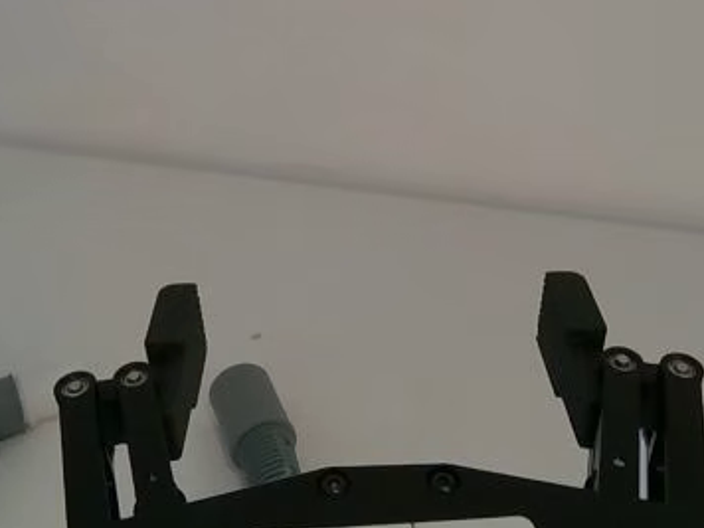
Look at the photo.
<question>From this vantage point, how far off is the spot at column 667, row 113? (Unit: cm) Return JSON.</question>
<answer>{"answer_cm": 41.6}</answer>
<question>Is the spot at column 157, row 169 at less than 23 centimeters from the camera? Return JSON.</question>
<answer>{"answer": false}</answer>
<question>Work out which of the spot at column 465, row 374 and the spot at column 683, row 206 is closer to the camera. Return JSON.</question>
<answer>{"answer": "spot at column 465, row 374"}</answer>
<question>i need the depth for the spot at column 469, row 285
(Unit: cm) Return JSON.</question>
<answer>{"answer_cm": 40.9}</answer>
<question>What's the distance between the spot at column 82, row 50 and the spot at column 683, row 206? (Unit: cm) Return JSON.</question>
<answer>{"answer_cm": 36.8}</answer>
